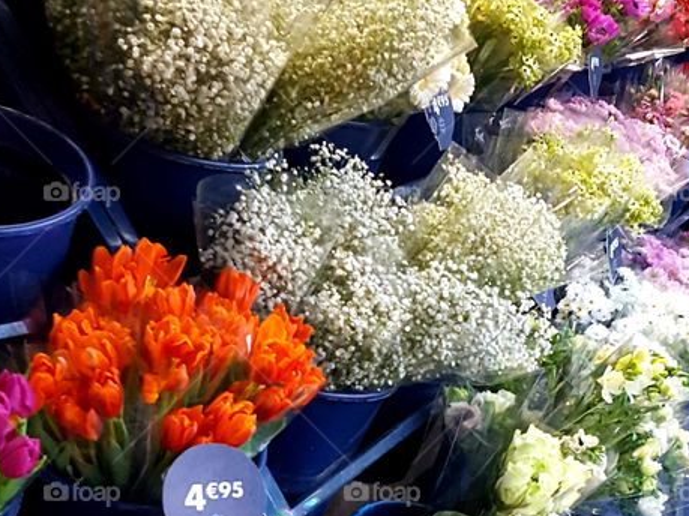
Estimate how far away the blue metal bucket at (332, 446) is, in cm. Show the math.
Endpoints: (284, 495), (389, 390)
Actual span: about 20.4 cm
Span in the image = sqrt((389 - 284)^2 + (495 - 390)^2) = 148 px
Focal length: about 1290 px
Depth = focal length * actual span / span in the image = 1290 * 20.4 / 148 = 177.8 cm
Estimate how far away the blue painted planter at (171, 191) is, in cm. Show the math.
Endpoints: (108, 142), (251, 173)
Actual span: about 18.5 cm
Span in the image = sqrt((251 - 108)^2 + (173 - 142)^2) = 146 px
Depth = focal length * actual span / span in the image = 1290 * 18.5 / 146 = 163.5 cm
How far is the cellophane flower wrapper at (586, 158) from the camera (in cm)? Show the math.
Endpoints: (488, 160), (685, 160)
Actual span: about 37.6 cm
Span in the image = 685 - 488 = 197 px
Depth = focal length * actual span / span in the image = 1290 * 37.6 / 197 = 246.2 cm
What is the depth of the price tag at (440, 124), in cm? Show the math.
Endpoints: (432, 100), (450, 147)
Actual span: about 8.2 cm
Span in the image = sqrt((450 - 432)^2 + (147 - 100)^2) = 50 px
Depth = focal length * actual span / span in the image = 1290 * 8.2 / 50 = 211.6 cm
